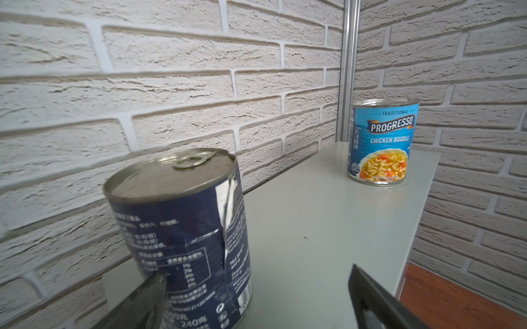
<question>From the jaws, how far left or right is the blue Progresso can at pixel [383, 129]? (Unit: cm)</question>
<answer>Right: 17.6 cm.</answer>
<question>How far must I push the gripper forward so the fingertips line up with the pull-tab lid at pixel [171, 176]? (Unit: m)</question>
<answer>0.031 m.</answer>
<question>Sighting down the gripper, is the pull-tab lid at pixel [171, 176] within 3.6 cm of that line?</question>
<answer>No.</answer>
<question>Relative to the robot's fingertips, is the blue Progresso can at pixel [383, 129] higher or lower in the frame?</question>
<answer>Higher.</answer>
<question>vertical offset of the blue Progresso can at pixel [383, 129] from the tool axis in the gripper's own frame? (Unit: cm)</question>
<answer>Up: 2.2 cm.</answer>
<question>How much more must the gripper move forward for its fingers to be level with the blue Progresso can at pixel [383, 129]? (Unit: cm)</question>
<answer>19.1 cm.</answer>
